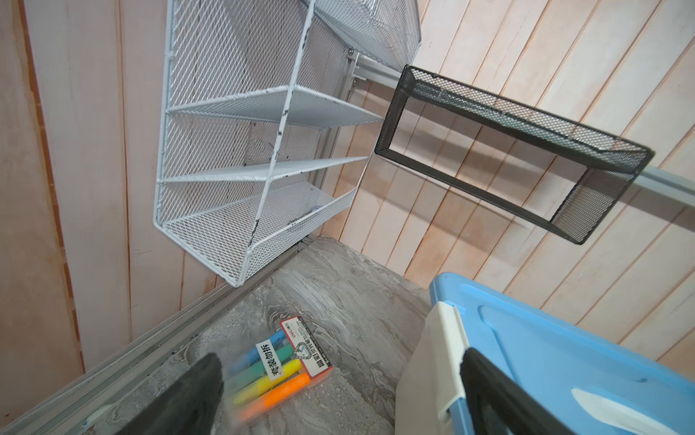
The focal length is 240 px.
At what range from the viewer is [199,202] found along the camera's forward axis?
0.995ft

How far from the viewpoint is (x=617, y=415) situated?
198 mm

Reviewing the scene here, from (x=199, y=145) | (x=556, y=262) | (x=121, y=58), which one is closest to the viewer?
(x=121, y=58)

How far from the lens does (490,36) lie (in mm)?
443

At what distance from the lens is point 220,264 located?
25.2cm

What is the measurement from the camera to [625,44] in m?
0.392

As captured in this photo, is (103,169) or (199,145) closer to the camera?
(103,169)

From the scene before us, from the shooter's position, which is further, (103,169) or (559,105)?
(559,105)

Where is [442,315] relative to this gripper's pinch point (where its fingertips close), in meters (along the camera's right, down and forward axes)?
(0.099, 0.031, 0.139)

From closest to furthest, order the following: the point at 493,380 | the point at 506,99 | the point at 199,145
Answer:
the point at 493,380 < the point at 199,145 < the point at 506,99

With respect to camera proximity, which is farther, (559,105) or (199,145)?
(559,105)

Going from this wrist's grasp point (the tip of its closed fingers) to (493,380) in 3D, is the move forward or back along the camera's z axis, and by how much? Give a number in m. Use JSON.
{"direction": "back", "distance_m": 0.020}

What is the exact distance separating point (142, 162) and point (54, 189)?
0.221 feet

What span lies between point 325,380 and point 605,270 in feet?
1.868

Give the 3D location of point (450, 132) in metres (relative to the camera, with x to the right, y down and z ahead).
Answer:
(0.231, -0.179, 0.507)

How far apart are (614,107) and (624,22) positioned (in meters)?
0.117

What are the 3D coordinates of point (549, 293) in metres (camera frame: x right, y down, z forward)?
(0.447, 0.137, 0.518)

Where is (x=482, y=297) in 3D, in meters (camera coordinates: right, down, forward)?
(0.170, 0.081, 0.291)

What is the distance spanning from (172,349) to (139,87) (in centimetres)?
27.7

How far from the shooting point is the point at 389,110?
0.396 m

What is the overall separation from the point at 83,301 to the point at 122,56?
22.8 cm

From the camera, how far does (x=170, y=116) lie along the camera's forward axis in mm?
219

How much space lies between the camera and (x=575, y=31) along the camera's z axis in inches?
16.01

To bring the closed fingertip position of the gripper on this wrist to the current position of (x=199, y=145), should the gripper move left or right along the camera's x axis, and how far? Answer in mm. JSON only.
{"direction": "left", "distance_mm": 149}

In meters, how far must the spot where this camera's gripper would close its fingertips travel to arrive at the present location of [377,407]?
0.294

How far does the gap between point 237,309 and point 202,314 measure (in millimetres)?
54

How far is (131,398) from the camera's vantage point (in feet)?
0.817
